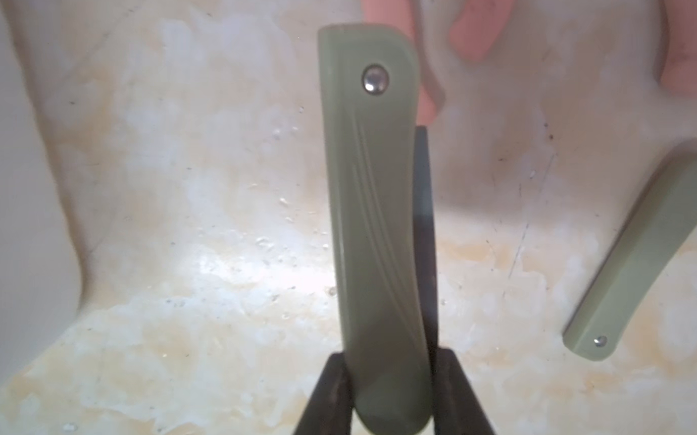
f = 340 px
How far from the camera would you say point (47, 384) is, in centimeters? 20.3
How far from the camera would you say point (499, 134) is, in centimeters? 14.2
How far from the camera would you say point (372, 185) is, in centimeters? 7.8
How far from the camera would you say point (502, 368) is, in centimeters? 17.1
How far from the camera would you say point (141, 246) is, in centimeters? 17.6
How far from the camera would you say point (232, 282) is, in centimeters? 17.6
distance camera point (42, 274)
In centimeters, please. 15.5
